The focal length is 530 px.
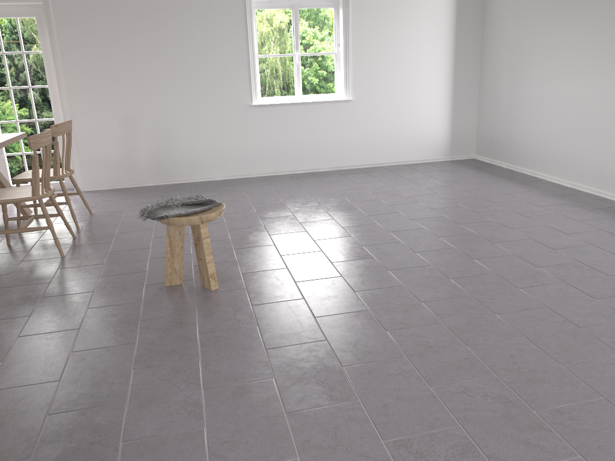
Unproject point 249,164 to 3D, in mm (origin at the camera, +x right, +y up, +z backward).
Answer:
(-700, 802, -6433)

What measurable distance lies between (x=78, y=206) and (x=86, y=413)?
3.73m

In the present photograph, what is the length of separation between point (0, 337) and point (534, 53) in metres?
5.56

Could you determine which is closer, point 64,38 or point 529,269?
point 529,269

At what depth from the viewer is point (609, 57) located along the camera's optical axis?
4722 millimetres

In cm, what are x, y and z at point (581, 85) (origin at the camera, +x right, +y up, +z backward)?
(262, 138, -508)

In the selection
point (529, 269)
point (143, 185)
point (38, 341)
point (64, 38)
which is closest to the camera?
point (38, 341)

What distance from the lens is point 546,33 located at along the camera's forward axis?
5489 millimetres

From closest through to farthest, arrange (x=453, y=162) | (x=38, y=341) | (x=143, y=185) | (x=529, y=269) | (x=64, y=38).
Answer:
(x=38, y=341) → (x=529, y=269) → (x=64, y=38) → (x=143, y=185) → (x=453, y=162)

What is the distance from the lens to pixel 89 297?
320cm

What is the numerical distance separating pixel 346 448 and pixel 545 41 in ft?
16.8

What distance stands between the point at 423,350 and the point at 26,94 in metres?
5.39

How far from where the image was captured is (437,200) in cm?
507

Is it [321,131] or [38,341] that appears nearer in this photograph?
[38,341]

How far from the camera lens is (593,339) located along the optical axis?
2499mm

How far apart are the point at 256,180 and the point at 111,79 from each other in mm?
1930

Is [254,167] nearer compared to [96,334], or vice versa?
[96,334]

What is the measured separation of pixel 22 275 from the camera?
3600 millimetres

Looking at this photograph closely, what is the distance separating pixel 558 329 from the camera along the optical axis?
2606mm

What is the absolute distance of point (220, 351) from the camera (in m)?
2.53

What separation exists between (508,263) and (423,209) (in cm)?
141

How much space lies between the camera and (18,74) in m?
5.80

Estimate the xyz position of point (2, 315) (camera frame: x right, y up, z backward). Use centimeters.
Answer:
(-172, -48, -301)
